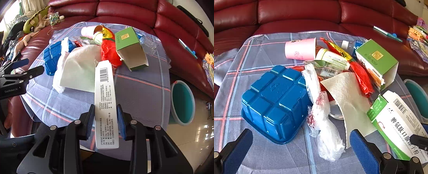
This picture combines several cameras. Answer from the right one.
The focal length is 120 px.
Order the paper towel at (x=349, y=95) and the sofa at (x=298, y=4) by distance to the camera: which is closest?
the paper towel
Say how much deeper pixel (x=294, y=15) sits than the upturned tray at (x=275, y=101).
25.5 inches
From where this photo was taken, how far away is pixel (x=330, y=140)?
6.4 inches
At what distance from the camera does pixel (x=403, y=107) appear?
6.8 inches
Distance between the upturned tray at (x=275, y=101) and the paper towel at (x=349, y=95) please
4.8 inches
